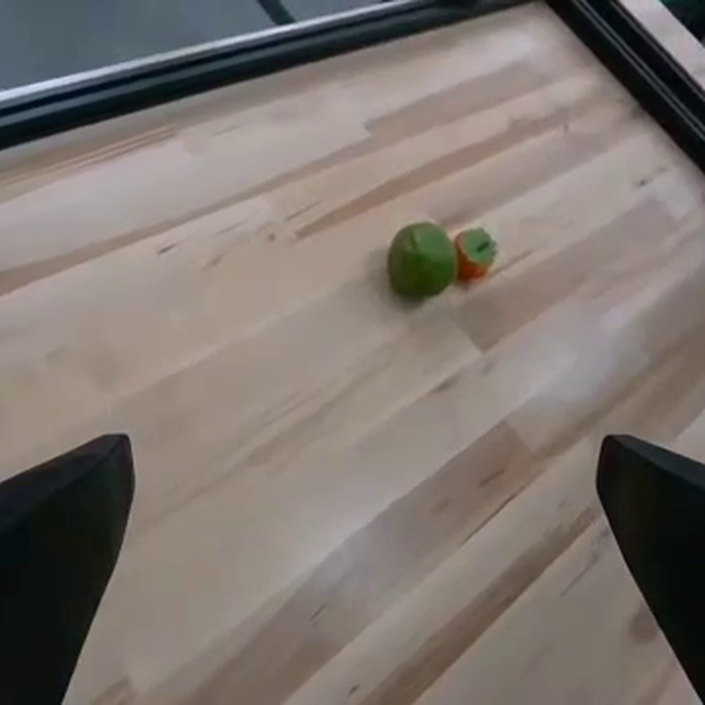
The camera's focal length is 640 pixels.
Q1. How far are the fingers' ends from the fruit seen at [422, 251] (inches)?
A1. 12.8 inches

